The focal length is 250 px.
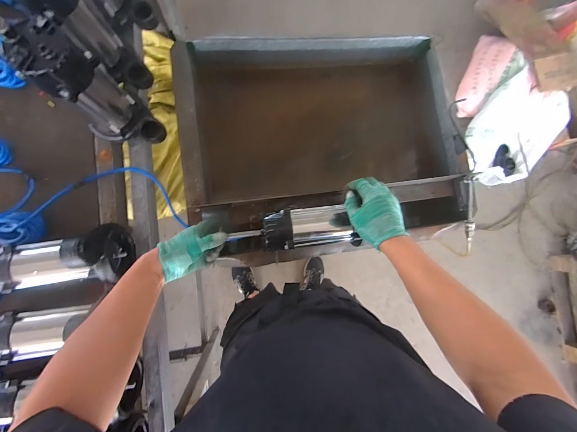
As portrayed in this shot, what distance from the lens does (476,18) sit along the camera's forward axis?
1.603 meters

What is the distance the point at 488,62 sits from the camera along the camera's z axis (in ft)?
4.699

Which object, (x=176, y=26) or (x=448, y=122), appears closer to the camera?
(x=448, y=122)

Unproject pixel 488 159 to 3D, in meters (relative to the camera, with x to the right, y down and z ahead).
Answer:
(1.248, -0.354, 1.572)

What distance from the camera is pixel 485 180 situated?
1.610 m

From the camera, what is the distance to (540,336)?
150.0 centimetres

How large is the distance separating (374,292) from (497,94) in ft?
4.330

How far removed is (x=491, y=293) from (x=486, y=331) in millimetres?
1682

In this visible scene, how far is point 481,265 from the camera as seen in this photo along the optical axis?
1.607 m

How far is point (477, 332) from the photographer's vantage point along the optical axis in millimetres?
336

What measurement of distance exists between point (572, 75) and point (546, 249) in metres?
0.982

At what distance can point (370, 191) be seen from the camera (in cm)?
45.8

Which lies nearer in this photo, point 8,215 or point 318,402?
point 318,402

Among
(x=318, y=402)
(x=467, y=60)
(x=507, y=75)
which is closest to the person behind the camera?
(x=318, y=402)

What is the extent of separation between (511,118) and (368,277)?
1241mm

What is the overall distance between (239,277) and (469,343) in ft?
3.543

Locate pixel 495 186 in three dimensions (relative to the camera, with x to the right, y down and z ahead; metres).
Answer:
(1.313, -0.187, 1.591)

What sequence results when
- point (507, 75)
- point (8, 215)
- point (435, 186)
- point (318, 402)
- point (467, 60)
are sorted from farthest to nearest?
point (467, 60)
point (507, 75)
point (435, 186)
point (8, 215)
point (318, 402)

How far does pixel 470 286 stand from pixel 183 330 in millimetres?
1773

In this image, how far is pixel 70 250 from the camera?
416mm

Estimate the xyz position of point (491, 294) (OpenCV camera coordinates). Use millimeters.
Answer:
(1303, 504, 1607)

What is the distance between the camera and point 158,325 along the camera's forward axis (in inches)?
22.83

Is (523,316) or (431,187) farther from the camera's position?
(523,316)
